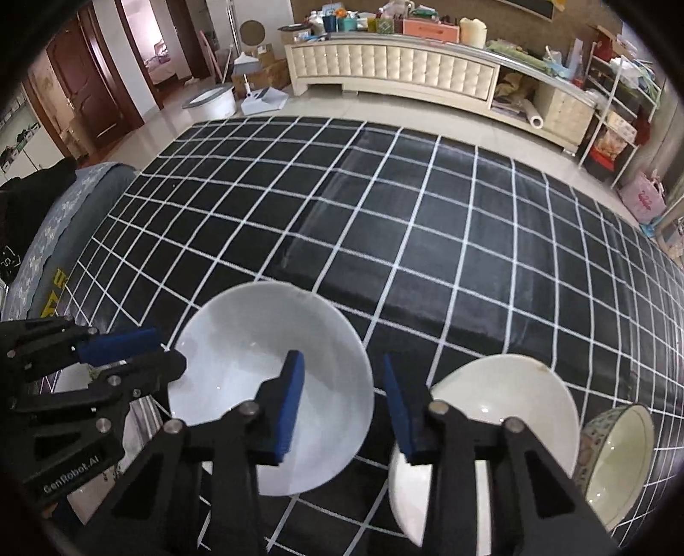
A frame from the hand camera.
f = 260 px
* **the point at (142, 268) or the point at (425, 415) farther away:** The point at (142, 268)
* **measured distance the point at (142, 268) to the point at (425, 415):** 29 cm
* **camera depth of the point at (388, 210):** 22 cm
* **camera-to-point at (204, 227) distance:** 23 cm
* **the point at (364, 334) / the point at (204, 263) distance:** 15 cm
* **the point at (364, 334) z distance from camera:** 17 cm
